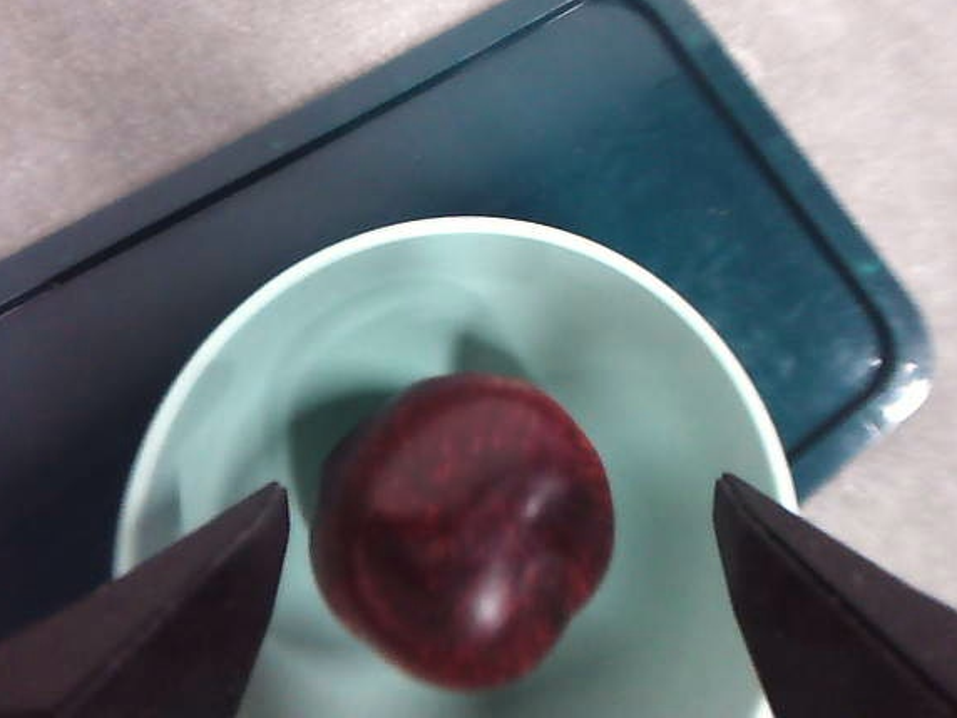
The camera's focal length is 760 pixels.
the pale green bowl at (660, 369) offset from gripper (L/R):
Right: 1.3 inches
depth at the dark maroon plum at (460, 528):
5.3 inches
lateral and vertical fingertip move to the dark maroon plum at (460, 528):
Left: 0.3 inches, down: 0.5 inches
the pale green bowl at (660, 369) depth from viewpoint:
6.5 inches
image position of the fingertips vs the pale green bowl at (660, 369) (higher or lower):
Lower
